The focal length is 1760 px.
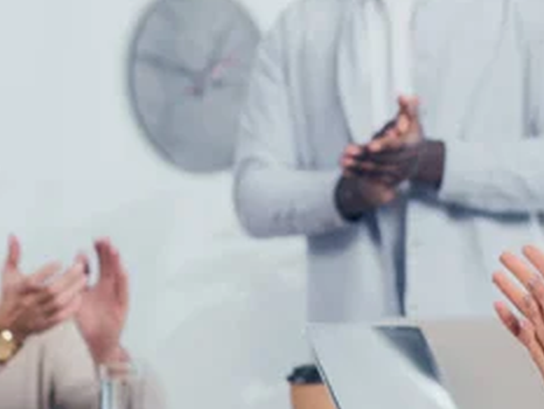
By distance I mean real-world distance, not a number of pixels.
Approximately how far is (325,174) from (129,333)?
0.62 m

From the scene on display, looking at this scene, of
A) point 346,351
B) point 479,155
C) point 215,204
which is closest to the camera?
point 346,351

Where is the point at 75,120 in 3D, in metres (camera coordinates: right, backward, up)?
(-0.42, -3.77, 0.18)

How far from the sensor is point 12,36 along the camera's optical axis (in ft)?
12.0

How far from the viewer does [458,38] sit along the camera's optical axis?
3.52 metres

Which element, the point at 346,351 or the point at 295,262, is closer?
the point at 346,351

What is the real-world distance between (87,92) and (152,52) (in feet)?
0.64

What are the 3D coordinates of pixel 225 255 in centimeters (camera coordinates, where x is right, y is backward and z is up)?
(-11, -400, -12)

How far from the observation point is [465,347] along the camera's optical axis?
6.15 ft

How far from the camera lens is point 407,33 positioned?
3574 millimetres

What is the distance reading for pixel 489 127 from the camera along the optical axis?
3.46m

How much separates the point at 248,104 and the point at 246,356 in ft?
2.05

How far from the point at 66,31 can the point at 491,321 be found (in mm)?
1999

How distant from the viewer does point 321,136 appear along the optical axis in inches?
142

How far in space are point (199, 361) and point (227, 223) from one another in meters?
0.32

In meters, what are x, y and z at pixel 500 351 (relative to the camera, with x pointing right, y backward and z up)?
(0.25, -1.88, -0.16)

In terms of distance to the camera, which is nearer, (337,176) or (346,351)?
(346,351)

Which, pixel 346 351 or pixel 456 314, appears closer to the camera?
pixel 346 351

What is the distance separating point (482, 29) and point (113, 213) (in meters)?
0.91

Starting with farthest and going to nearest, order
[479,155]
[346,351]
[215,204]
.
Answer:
[215,204] > [479,155] > [346,351]

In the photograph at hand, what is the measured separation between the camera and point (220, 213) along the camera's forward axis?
4006 mm

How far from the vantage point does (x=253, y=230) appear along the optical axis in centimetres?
371

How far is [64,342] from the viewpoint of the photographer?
3.20 meters
